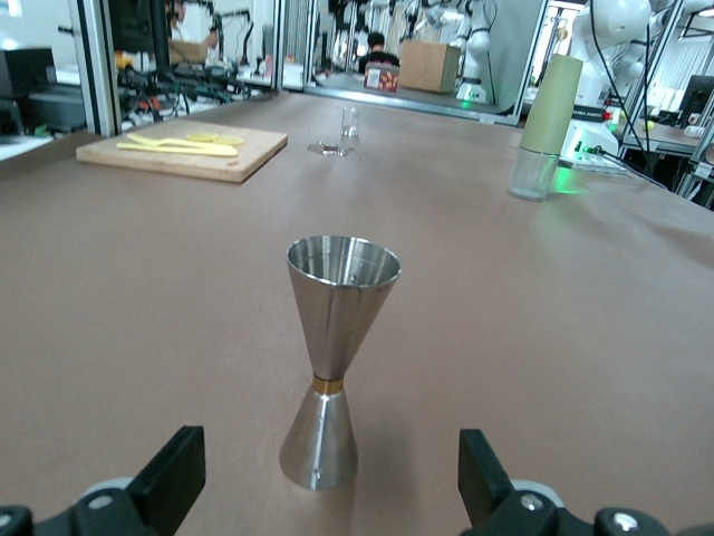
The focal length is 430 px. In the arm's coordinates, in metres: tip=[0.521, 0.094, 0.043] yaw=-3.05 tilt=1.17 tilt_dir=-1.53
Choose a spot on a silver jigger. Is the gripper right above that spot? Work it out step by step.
Silver jigger: at (338, 298)
Going straight down, the gripper lands at: (324, 525)
Error right in the image ≈ -0.002 m
Error up in the image ≈ 0.022 m
Image right, in the arm's axes = (cos(yaw), sin(yaw)) = (cos(-3.05), sin(-3.05)) = (-0.996, -0.091)
Image up, in the arm's axes = (-sin(yaw), cos(yaw)) = (0.091, -0.996)
Move = error right × image right + error up × image up = -0.002 × (-0.996, -0.091) + 0.022 × (0.091, -0.996) = (0.004, -0.022) m
Goal = tip + move = (0.521, 0.094) + (0.004, -0.022) = (0.525, 0.072) m
Distance to move = √(0.004² + (-0.022)²) = 0.022 m
Lined up (within 0.02 m)? 0.022 ≥ 0.02, so no
